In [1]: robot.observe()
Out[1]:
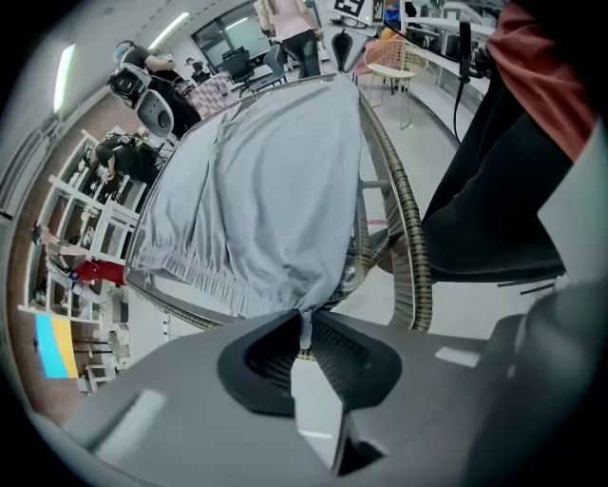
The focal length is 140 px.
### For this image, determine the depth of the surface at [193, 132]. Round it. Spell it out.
Fifteen inches

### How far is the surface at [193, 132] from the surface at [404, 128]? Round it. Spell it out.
Sixty-four inches

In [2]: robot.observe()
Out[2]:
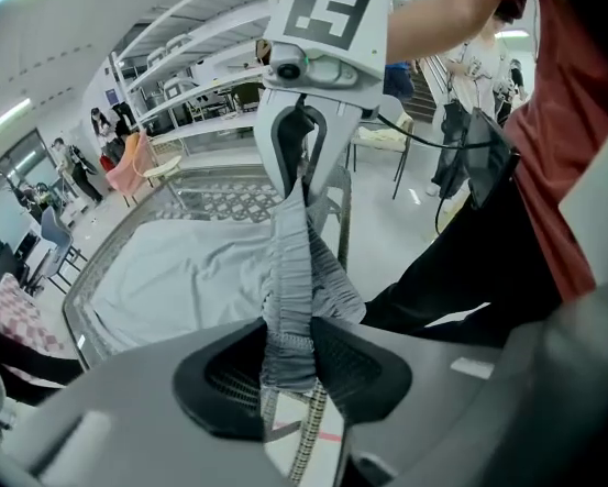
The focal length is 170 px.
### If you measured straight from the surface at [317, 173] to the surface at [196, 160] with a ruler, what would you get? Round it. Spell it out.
One hundred four inches

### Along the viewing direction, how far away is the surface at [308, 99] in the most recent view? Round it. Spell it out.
Five inches

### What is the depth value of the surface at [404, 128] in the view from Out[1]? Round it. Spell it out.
Thirty-nine inches

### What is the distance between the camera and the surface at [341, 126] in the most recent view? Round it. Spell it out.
Five inches

